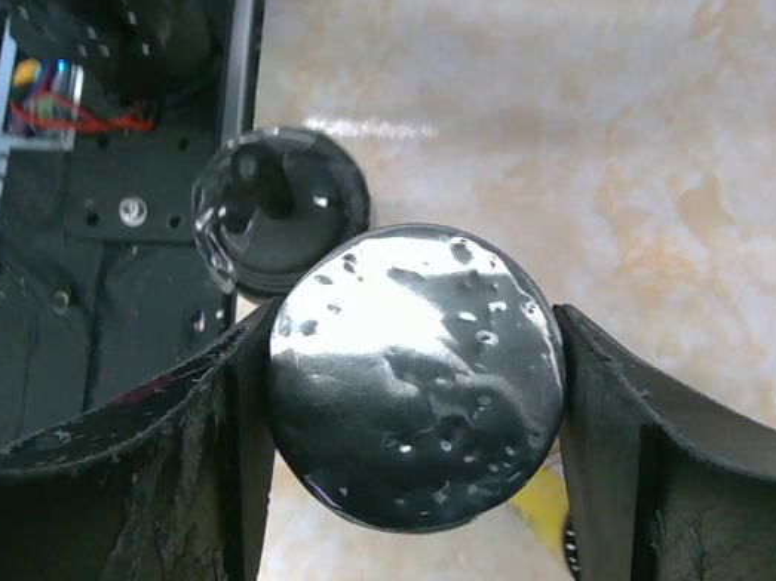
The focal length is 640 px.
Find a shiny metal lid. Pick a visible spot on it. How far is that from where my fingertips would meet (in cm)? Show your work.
Where the fingertips would meet: pixel (422, 318), depth ≈ 14.9 cm
Shiny metal lid: pixel (414, 365), depth ≈ 11.9 cm
Ahead = object depth − fingertip depth = 11.9 − 14.9 = -3.0 cm
Right of the fingertips ≈ -0.1 cm
Down from the fingertips ≈ 0.5 cm
Straight-line distance = √(ahead² + right² + down²) = √((-3.0)² + (-0.1)² + 0.5²) = 3.0 cm
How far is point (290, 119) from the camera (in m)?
0.34
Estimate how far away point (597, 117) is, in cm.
35.2
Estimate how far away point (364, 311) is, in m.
0.12
